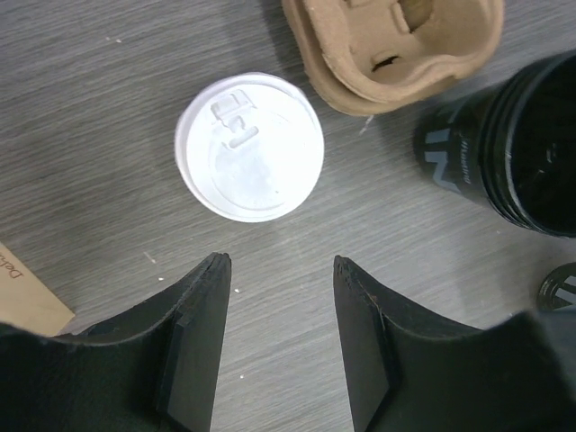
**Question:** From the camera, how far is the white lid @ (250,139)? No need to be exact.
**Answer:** It's roughly 8 in from the lens.

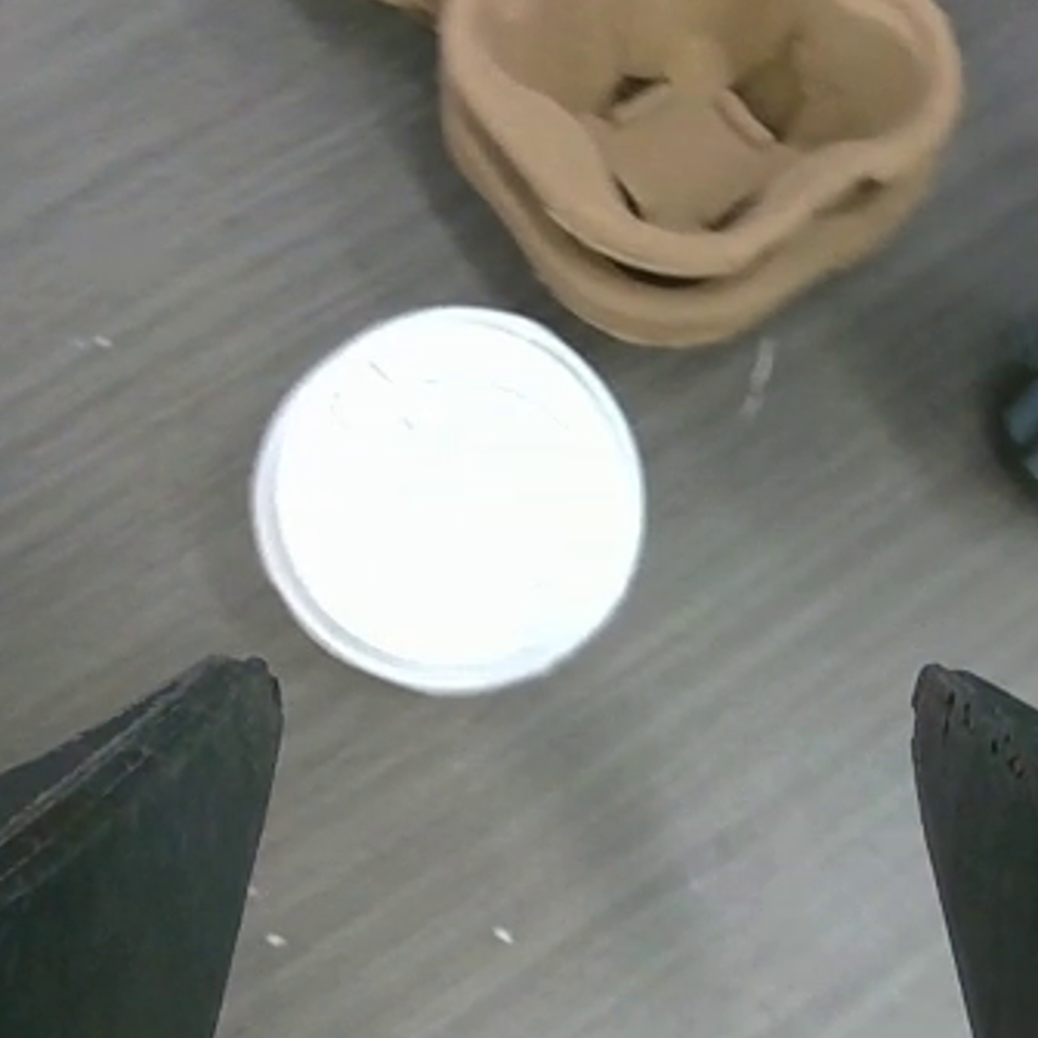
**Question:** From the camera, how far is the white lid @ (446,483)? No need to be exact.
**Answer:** It's roughly 11 in from the lens.

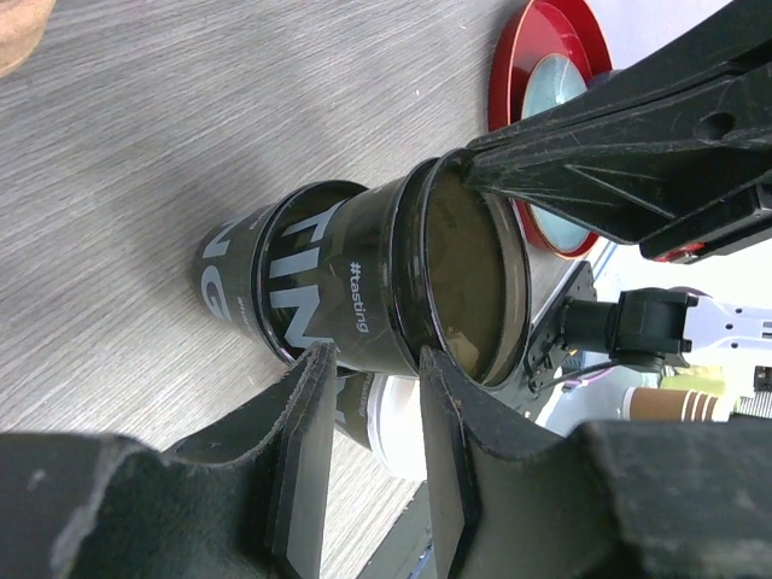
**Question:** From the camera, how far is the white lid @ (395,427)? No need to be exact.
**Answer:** It's roughly 10 in from the lens.

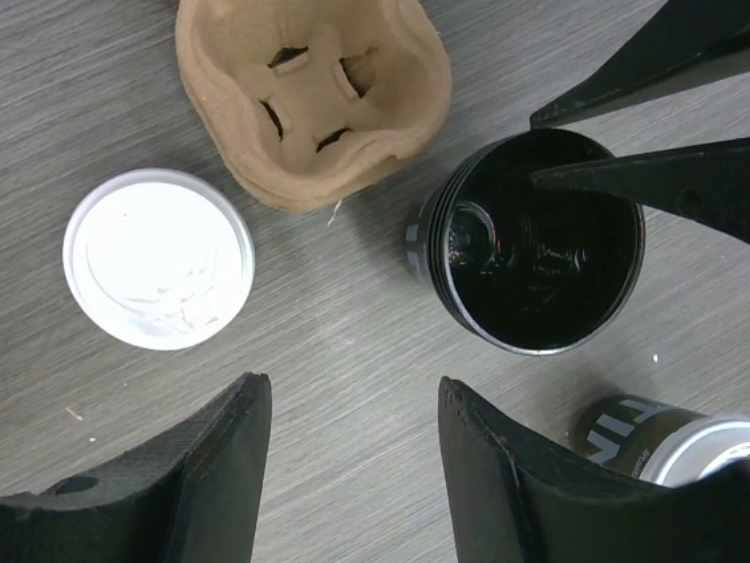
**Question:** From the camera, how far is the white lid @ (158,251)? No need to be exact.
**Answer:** It's roughly 10 in from the lens.

